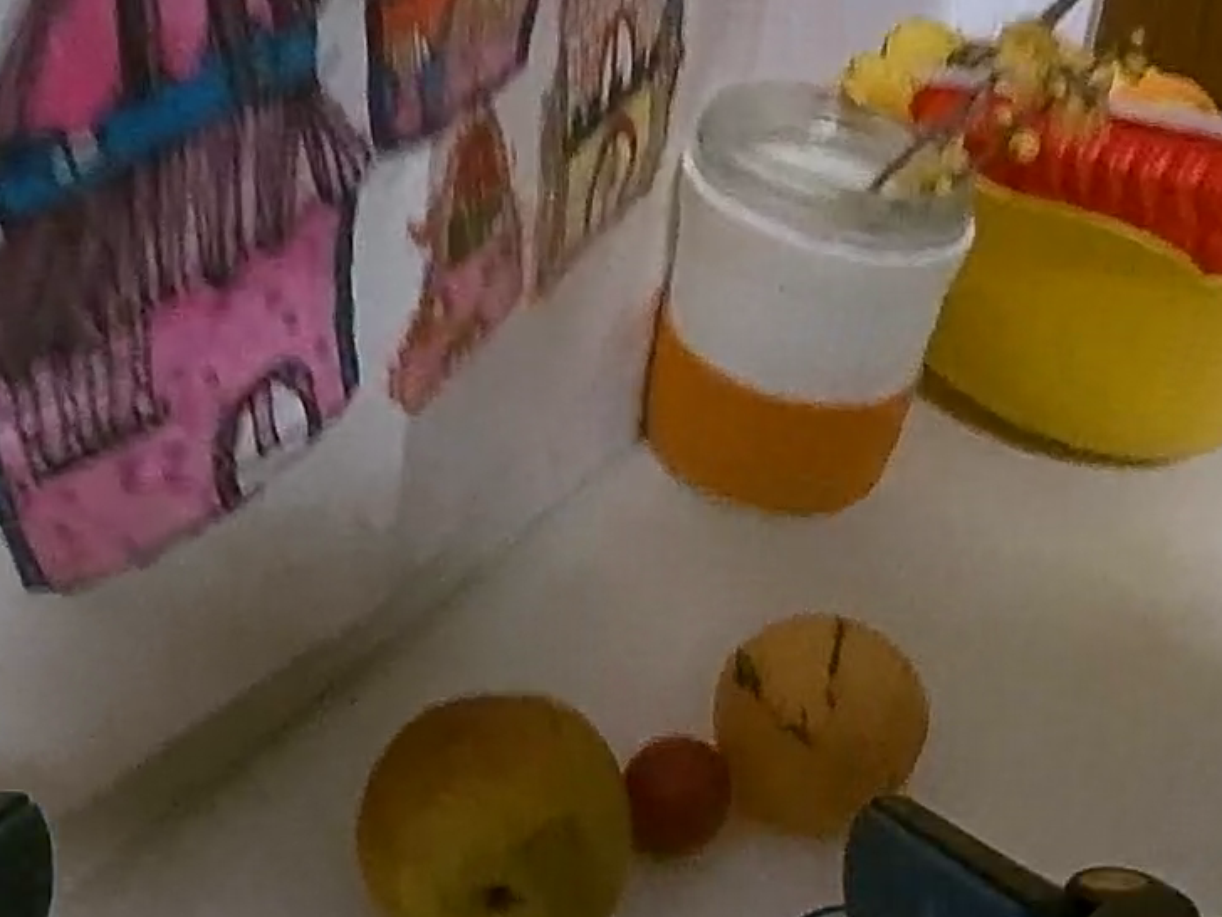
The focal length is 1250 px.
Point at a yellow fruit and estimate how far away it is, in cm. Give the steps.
Position in the image: (499, 820)
Endpoints: (356, 838), (631, 838)
Apparent span = 631 - 356 = 275 px
Real span ~ 5.0 cm
Distance from the camera = focal length * real span / apparent span = 1250 * 5.0 / 275 = 22.7 cm
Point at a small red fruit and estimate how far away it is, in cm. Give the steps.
Position in the image: (675, 781)
Endpoints: (671, 735), (688, 853)
Apparent span = sqrt((688 - 671)**2 + (853 - 735)**2) = 119 px
Real span ~ 2.6 cm
Distance from the camera = focal length * real span / apparent span = 1250 * 2.6 / 119 = 27.3 cm
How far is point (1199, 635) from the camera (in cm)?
32.9
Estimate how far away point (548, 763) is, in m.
0.216
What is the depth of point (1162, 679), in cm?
31.3
